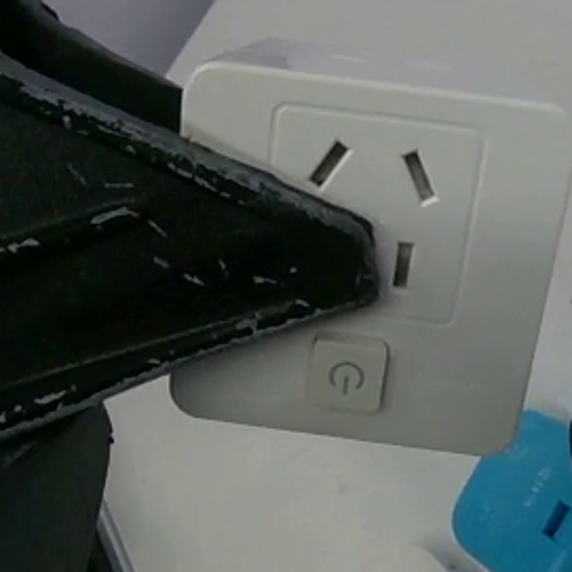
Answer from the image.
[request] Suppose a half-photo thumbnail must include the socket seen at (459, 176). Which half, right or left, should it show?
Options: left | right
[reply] right
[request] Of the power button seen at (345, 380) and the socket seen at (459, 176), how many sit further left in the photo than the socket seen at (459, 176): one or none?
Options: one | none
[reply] one
